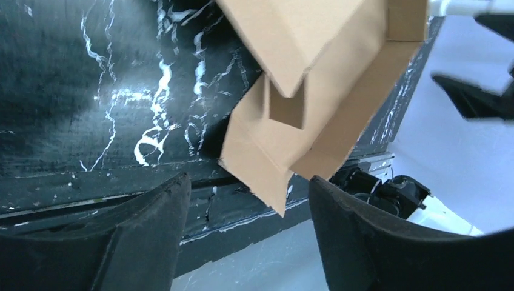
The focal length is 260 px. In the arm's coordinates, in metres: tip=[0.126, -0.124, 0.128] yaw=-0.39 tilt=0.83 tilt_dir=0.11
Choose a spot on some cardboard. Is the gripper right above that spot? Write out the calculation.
Cardboard: pixel (347, 46)
Going straight down, the gripper lands at: (153, 119)
Offset right in the picture ~ 0.304 m
Offset up in the picture ~ 0.030 m
Picture right, in the arm's axes = (cos(yaw), sin(yaw)) = (cos(-0.39), sin(-0.39)) = (0.925, -0.380)
Picture up, in the arm's axes = (-sin(yaw), cos(yaw)) = (0.380, 0.925)
Move = offset right * picture right + offset up * picture up = 0.304 * (0.925, -0.380) + 0.030 * (0.380, 0.925) = (0.293, -0.088) m
Target = tip + move = (0.126, -0.124) + (0.293, -0.088) = (0.419, -0.212) m
Length of the move = sqrt(0.293**2 + (-0.088)**2) = 0.306 m
Lined up (within 0.02 m)? 0.306 >= 0.02, so no
